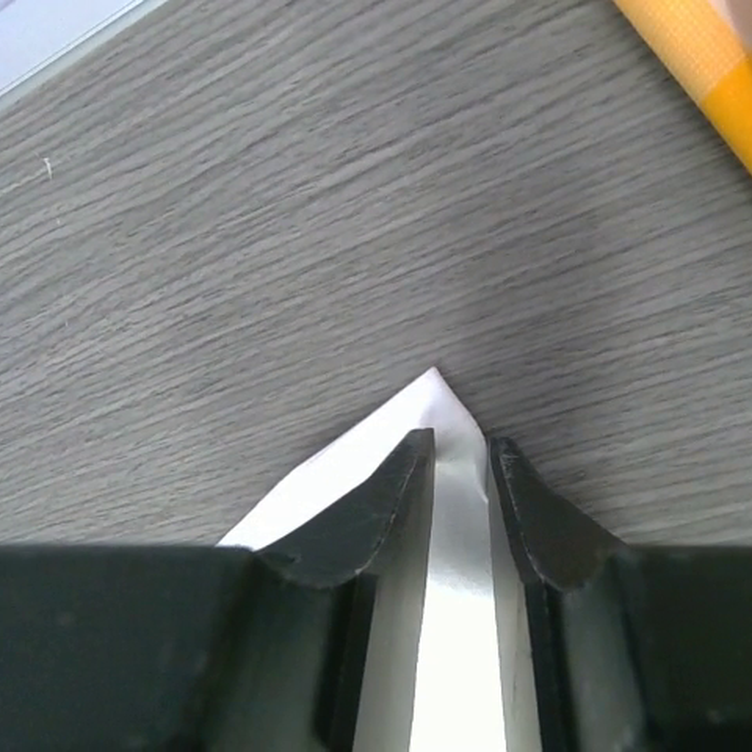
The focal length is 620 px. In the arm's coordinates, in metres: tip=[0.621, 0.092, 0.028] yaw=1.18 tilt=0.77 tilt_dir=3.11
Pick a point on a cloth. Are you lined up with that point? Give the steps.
Cloth: pixel (715, 46)
Where the gripper would land if lowered vertically: (459, 447)
Offset right in the image ≈ 0.052 m
Offset up in the image ≈ 0.079 m
Image right, in the arm's axes = (cos(yaw), sin(yaw)) = (cos(1.18), sin(1.18)) = (0.381, 0.925)
Image up, in the arm's axes = (-sin(yaw), cos(yaw)) = (-0.925, 0.381)
Move = offset right × image right + offset up × image up = 0.052 × (0.381, 0.925) + 0.079 × (-0.925, 0.381) = (-0.053, 0.078) m
Target = tip + move = (0.621, 0.092) + (-0.053, 0.078) = (0.568, 0.170) m
Distance to move = √((-0.053)² + 0.078²) = 0.094 m
Lined up (within 0.02 m)? 0.094 ≥ 0.02, so no
